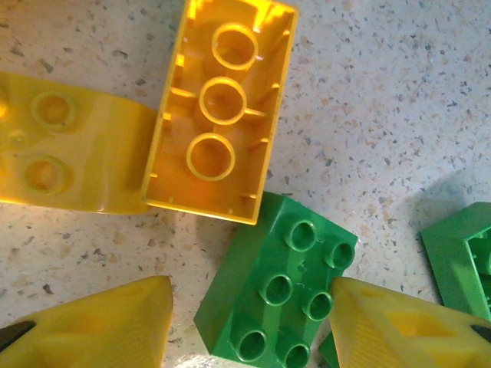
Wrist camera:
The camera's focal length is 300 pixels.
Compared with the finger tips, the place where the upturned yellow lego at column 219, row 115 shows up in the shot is higher.
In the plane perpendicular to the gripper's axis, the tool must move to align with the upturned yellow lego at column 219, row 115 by 9 mm left and 51 mm up.
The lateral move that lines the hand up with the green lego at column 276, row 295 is 7 mm right.
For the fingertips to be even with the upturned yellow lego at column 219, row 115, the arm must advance 20 mm.
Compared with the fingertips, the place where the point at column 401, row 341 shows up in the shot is lower.
